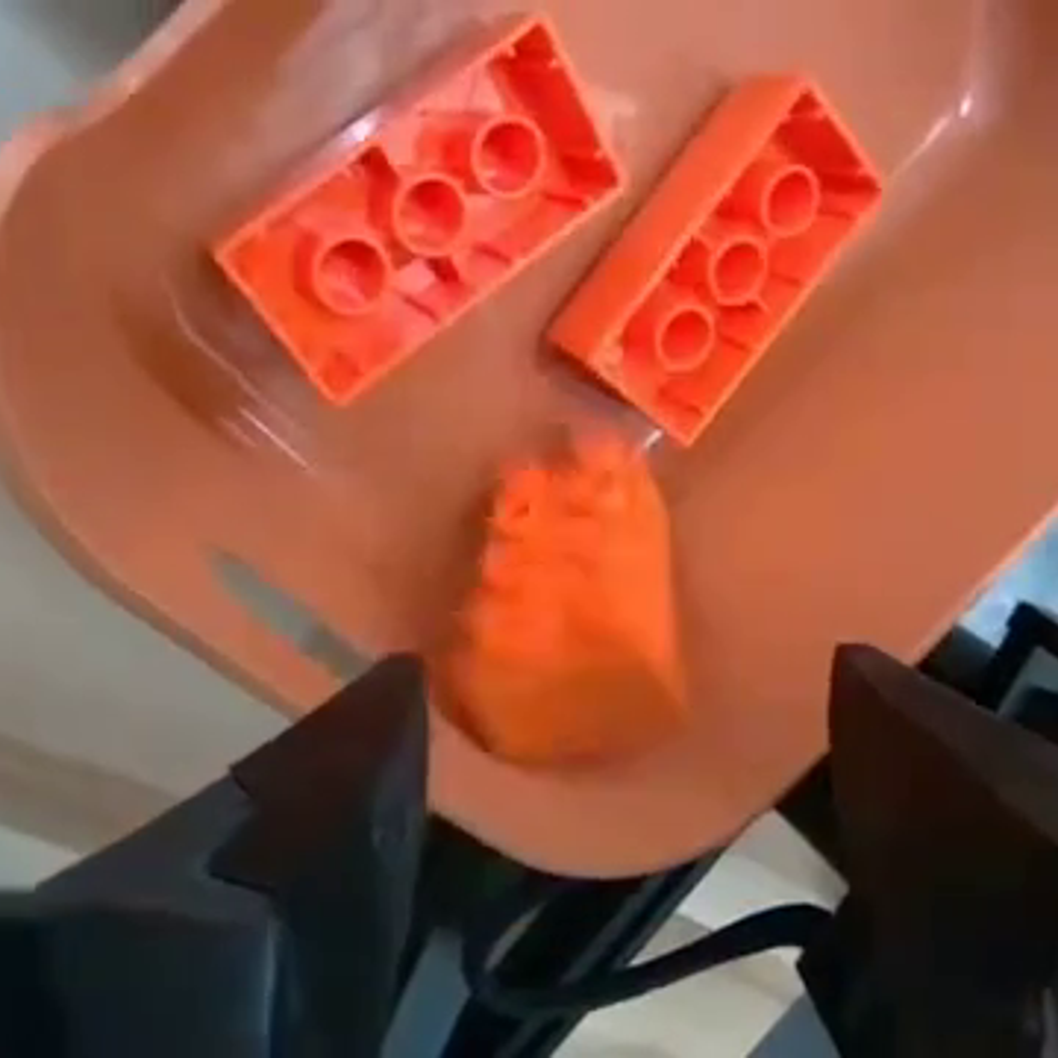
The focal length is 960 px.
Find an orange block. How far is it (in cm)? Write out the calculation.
Location: (686, 304)
Opposite edges: (617, 391), (831, 111)
Size in the image = √((831 − 617)² + (391 − 111)²) = 352 px
Actual size ≈ 6.9 cm
Depth = focal length × actual size / size in the image = 960 × 6.9 / 352 = 18.8 cm
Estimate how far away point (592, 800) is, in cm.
16.7
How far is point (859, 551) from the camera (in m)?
0.195
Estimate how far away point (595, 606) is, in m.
0.173
